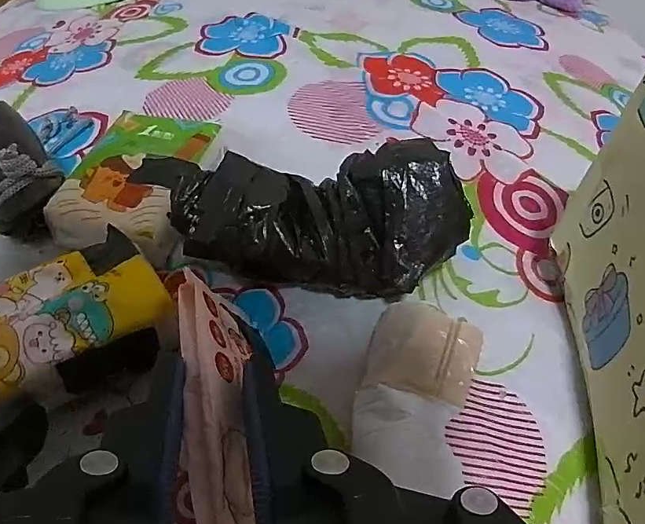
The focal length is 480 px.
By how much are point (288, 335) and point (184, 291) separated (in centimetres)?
4.8

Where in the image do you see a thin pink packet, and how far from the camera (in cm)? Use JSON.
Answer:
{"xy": [220, 441], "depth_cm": 11.1}

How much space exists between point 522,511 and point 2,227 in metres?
0.223

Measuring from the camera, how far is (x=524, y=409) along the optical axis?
0.152 m

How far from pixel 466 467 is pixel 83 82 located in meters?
0.311

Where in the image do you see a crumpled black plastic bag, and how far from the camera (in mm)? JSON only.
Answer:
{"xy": [326, 221], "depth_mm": 162}

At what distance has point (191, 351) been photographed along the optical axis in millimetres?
119

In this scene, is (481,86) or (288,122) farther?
(481,86)

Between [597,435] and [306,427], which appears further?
[597,435]

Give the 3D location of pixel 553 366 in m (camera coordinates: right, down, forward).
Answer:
(0.087, 0.038, 0.162)

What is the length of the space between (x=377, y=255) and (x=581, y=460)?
0.103 m

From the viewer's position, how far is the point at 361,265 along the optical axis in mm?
165

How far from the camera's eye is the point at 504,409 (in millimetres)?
152

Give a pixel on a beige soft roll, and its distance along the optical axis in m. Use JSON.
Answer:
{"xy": [412, 370], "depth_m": 0.136}

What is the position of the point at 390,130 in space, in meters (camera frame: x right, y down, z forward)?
(0.038, -0.068, 0.248)

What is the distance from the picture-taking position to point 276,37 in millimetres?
320

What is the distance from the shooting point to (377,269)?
165 millimetres

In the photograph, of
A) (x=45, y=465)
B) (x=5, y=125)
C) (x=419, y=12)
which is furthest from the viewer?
(x=419, y=12)

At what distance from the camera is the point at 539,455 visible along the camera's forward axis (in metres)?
0.141

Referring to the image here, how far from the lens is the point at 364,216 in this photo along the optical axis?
6.50 inches
